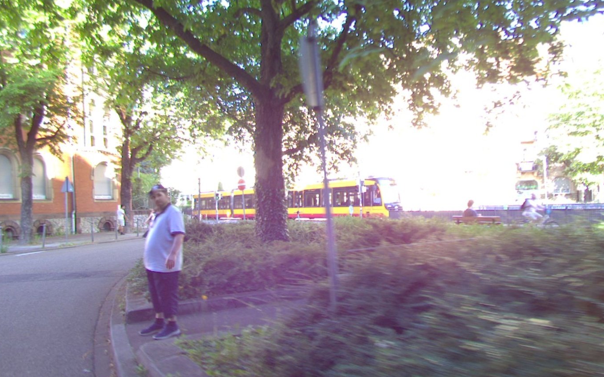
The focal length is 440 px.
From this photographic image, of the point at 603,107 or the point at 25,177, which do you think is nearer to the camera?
the point at 25,177

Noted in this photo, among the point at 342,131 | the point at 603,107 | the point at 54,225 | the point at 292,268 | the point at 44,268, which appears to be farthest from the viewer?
the point at 603,107

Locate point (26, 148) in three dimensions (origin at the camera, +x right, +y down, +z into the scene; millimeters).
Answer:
(-12424, -1740, 21388)

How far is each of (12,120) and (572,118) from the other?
37.7 metres

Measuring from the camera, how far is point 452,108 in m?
8.17

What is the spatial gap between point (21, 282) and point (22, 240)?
1267 centimetres

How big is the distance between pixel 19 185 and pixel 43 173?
1.90m

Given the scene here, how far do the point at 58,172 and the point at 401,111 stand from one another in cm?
2196

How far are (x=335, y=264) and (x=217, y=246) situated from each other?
2.64m

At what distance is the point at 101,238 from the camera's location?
25624 millimetres

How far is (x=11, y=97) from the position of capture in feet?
58.1

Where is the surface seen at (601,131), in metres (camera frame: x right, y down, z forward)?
(24.21, -4.49, 33.82)

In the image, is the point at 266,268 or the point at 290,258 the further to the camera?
the point at 290,258

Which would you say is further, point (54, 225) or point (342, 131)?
point (54, 225)

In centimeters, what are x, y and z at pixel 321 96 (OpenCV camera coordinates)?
(16, -71, 351)

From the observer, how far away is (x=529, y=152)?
5031cm

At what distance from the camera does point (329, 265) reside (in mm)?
7126

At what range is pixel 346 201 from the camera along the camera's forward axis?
115 feet

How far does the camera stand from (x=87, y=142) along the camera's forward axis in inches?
1157

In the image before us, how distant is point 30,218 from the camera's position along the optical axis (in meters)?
21.5

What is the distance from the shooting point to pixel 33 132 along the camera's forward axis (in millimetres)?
21664

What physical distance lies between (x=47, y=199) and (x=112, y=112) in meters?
7.44

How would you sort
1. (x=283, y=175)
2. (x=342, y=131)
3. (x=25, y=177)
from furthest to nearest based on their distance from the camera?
(x=25, y=177), (x=342, y=131), (x=283, y=175)
